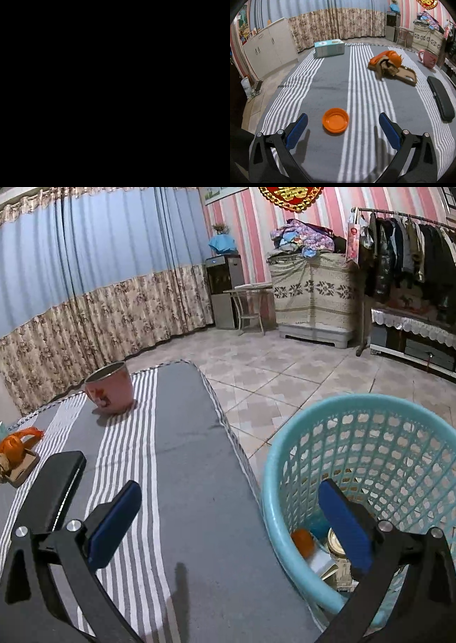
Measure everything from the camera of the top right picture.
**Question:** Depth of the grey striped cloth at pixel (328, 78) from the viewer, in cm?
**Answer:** 20.7 cm, roughly.

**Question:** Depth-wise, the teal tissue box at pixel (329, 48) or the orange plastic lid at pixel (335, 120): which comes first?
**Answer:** It looks like the orange plastic lid is nearer.

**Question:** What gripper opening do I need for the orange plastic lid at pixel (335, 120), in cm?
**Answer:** 4.0 cm or so.

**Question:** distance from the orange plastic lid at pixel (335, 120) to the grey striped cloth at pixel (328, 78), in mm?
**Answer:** That's roughly 109 mm.

